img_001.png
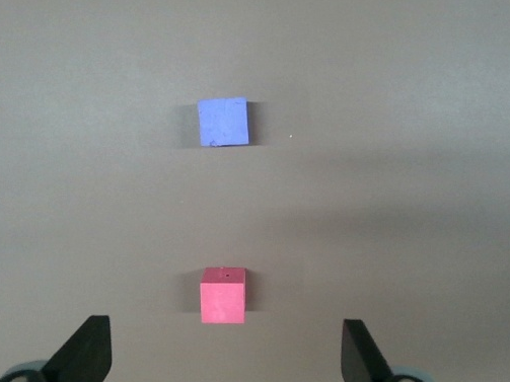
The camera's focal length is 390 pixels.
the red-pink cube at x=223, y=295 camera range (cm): 53.8
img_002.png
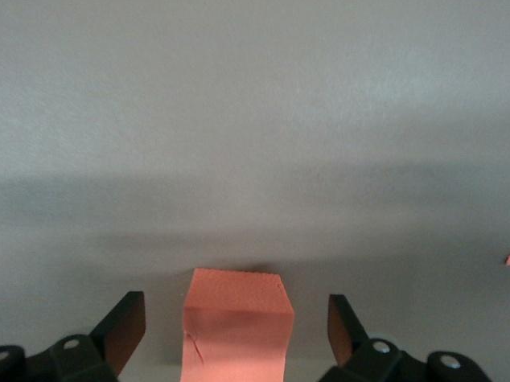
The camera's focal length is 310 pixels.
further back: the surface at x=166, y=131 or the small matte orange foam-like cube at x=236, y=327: surface at x=166, y=131
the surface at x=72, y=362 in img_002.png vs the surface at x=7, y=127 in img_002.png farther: surface at x=7, y=127 in img_002.png
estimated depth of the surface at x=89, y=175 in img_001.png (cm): 56.7
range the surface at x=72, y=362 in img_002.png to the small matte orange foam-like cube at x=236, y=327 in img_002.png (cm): 7.9
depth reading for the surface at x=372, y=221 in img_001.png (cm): 57.9
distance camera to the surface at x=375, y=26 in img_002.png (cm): 20.1
